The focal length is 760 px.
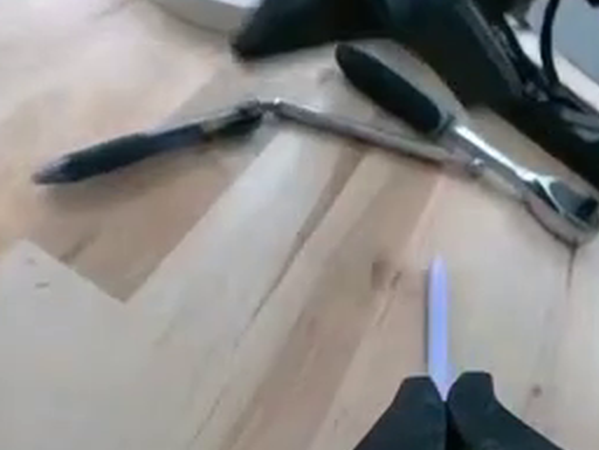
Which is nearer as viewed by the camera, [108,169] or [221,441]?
[221,441]

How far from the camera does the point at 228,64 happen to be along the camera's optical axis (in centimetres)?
42.4

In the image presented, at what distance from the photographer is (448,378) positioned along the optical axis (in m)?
0.340

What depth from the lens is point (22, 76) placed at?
34.7cm

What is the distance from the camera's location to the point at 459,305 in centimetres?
37.8

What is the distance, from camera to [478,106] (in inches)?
10.21

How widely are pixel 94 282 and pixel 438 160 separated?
23.8 cm

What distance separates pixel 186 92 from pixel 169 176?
64 millimetres

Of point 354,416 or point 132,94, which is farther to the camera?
point 132,94

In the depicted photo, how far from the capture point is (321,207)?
0.380 metres

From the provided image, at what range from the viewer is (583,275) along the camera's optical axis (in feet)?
1.480

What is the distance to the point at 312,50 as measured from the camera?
0.330m

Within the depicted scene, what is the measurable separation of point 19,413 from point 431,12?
179 mm

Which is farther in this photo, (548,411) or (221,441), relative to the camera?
(548,411)

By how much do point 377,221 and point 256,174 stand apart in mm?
68

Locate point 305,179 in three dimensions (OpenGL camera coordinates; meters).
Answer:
(0.004, 0.023, -0.389)

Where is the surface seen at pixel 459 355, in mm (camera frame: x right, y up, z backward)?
(77, -62, -354)

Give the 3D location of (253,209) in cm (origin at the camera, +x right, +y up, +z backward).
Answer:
(-2.0, 0.7, -35.7)

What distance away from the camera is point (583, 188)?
0.525 metres

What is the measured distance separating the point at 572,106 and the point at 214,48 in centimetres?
27.7

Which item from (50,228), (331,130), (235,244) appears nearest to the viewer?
(50,228)

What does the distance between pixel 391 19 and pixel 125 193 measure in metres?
0.144

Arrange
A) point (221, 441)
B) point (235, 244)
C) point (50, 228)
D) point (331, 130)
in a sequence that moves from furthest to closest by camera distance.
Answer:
1. point (331, 130)
2. point (235, 244)
3. point (50, 228)
4. point (221, 441)
